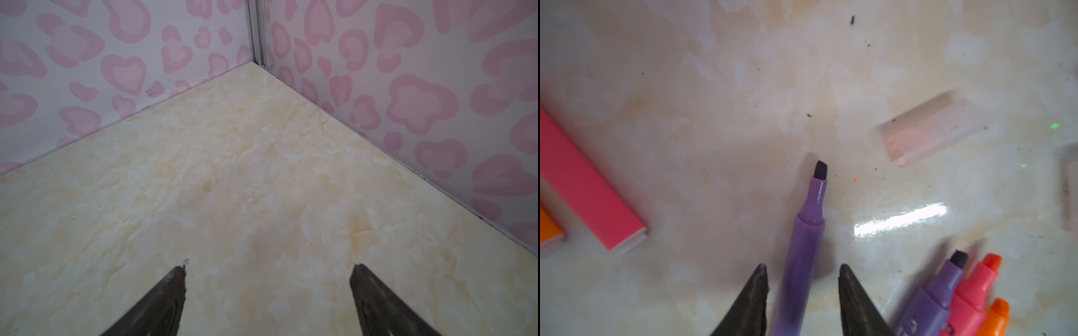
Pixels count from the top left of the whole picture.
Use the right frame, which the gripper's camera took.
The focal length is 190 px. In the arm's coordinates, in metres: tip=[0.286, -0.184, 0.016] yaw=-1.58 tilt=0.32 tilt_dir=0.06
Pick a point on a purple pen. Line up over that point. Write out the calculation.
Purple pen: pixel (803, 252)
Going straight down, the gripper lands at: (800, 276)
Error right in the image ≈ 0.002 m
Error up in the image ≈ 0.013 m
Image right, in the arm's axes = (cos(yaw), sin(yaw)) = (cos(-1.58), sin(-1.58)) = (-0.009, -1.000)
Image up, in the arm's axes = (-sin(yaw), cos(yaw)) = (1.000, -0.009)
Move = error right · image right + error up · image up = 0.002 · (-0.009, -1.000) + 0.013 · (1.000, -0.009) = (0.013, -0.002) m
Target = tip + move = (0.286, -0.184) + (0.013, -0.002) = (0.299, -0.186) m
Distance to move = √(0.013² + (-0.002)²) = 0.013 m
Already lined up (within 0.02 m)? 0.013 < 0.02, so yes
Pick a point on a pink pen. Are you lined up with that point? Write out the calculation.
Pink pen: pixel (589, 186)
Going straight down, the gripper lands at: (800, 276)
Error right in the image ≈ -0.099 m
Error up in the image ≈ 0.044 m
Image right, in the arm's axes = (cos(yaw), sin(yaw)) = (cos(-1.58), sin(-1.58)) = (-0.009, -1.000)
Image up, in the arm's axes = (-sin(yaw), cos(yaw)) = (1.000, -0.009)
Move = error right · image right + error up · image up = -0.099 · (-0.009, -1.000) + 0.044 · (1.000, -0.009) = (0.045, 0.099) m
Target = tip + move = (0.286, -0.184) + (0.045, 0.099) = (0.331, -0.085) m
Distance to move = √(0.045² + 0.099²) = 0.109 m
Lined up (within 0.02 m)? 0.109 ≥ 0.02, so no
